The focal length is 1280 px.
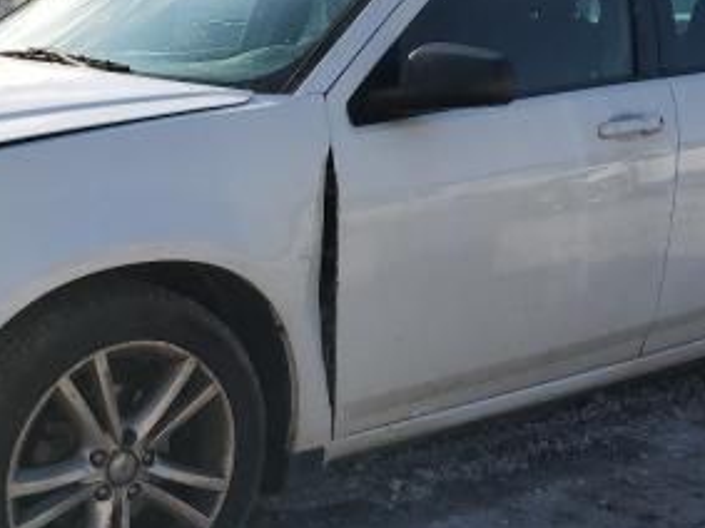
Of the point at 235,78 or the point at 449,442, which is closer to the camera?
the point at 235,78

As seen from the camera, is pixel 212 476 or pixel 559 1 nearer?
pixel 212 476

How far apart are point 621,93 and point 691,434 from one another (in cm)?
135

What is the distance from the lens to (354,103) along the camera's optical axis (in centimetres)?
317

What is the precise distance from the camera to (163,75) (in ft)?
10.9

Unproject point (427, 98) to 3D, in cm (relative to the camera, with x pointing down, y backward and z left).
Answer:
(-40, -315, -18)

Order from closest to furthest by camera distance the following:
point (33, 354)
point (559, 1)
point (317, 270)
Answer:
point (33, 354) → point (317, 270) → point (559, 1)

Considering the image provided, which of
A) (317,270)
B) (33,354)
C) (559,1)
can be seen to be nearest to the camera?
(33,354)

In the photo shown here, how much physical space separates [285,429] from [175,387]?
40cm

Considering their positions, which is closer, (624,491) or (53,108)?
(53,108)

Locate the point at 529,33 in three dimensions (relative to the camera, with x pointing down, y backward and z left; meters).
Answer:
(-0.64, -3.69, -0.48)

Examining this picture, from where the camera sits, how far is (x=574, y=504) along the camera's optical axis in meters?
3.89

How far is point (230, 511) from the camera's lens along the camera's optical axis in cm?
310

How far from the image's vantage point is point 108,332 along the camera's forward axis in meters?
2.75

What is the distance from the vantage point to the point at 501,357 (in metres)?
3.63

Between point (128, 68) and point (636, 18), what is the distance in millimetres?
1557

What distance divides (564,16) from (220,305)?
4.61 feet

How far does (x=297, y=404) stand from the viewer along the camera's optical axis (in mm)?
3185

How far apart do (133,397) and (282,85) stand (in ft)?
2.75

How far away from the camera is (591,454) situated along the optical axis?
4.29 meters

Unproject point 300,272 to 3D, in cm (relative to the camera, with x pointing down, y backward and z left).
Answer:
(2, -307, 13)

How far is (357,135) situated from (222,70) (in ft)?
1.30

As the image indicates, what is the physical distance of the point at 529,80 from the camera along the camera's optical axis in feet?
11.9
